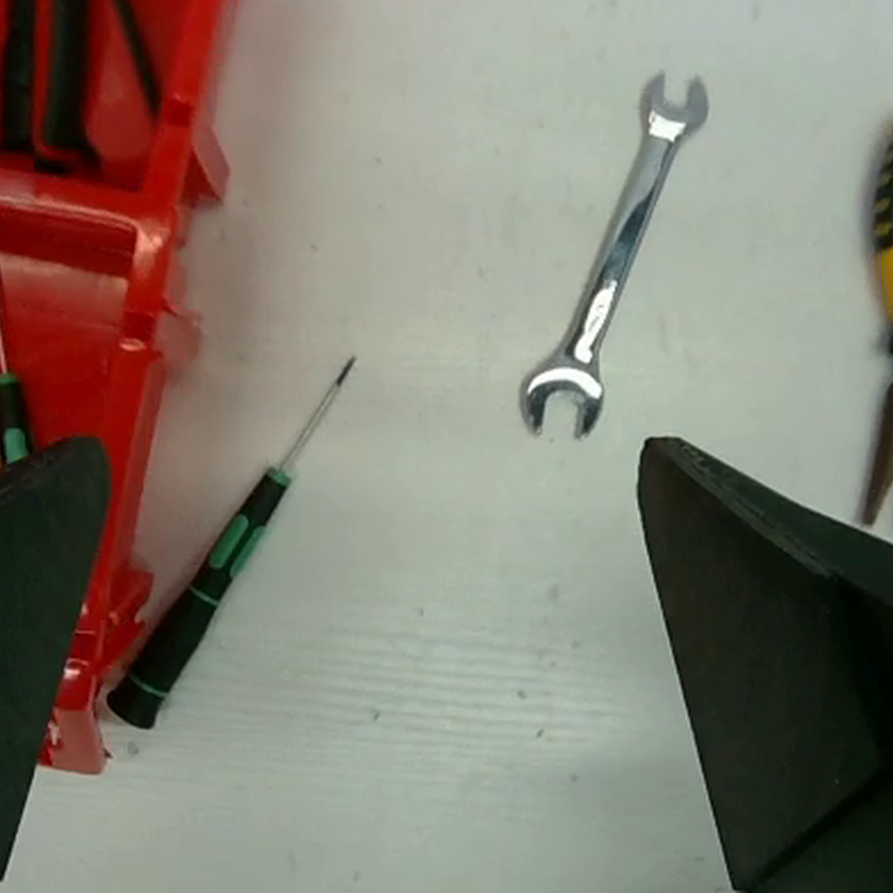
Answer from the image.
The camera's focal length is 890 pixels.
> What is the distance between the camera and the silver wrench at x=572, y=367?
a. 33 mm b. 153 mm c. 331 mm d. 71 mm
c.
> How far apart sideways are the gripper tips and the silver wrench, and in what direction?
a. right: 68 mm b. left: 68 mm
a.
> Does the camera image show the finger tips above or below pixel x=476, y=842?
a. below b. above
b.
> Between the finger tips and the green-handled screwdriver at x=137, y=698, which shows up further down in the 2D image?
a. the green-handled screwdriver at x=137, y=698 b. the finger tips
a.
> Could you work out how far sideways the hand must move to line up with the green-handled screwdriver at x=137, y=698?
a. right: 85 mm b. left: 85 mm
b.
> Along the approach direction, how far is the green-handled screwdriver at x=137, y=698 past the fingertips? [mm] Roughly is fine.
19 mm
